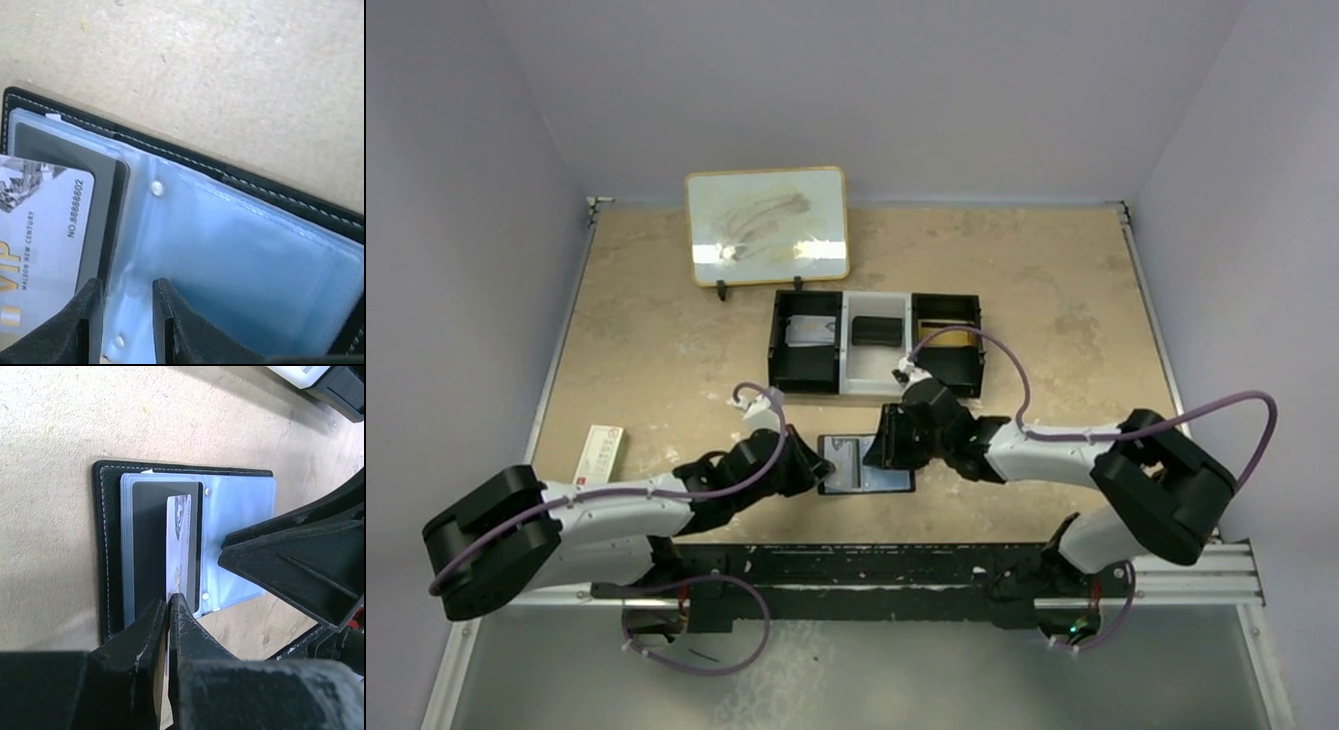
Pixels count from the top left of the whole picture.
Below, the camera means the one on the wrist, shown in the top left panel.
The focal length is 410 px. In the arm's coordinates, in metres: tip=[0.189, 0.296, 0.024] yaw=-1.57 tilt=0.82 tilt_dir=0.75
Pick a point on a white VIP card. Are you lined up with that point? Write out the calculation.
White VIP card: pixel (16, 239)
Where the gripper would land if lowered straight down: (140, 278)
Error right in the picture: about -0.046 m
Error up in the picture: about 0.012 m
Picture right, in the arm's axes = (cos(yaw), sin(yaw)) = (cos(-1.57), sin(-1.57)) = (0.001, -1.000)
Picture up, in the arm's axes = (-sin(yaw), cos(yaw)) = (1.000, 0.001)
Move = error right * picture right + error up * picture up = -0.046 * (0.001, -1.000) + 0.012 * (1.000, 0.001) = (0.012, 0.046) m
New position = tip + move = (0.189, 0.296) + (0.012, 0.046) = (0.201, 0.342) m
Distance to move = sqrt(0.012^2 + 0.046^2) = 0.048 m
Lined up (within 0.02 m)? 0.048 >= 0.02, so no
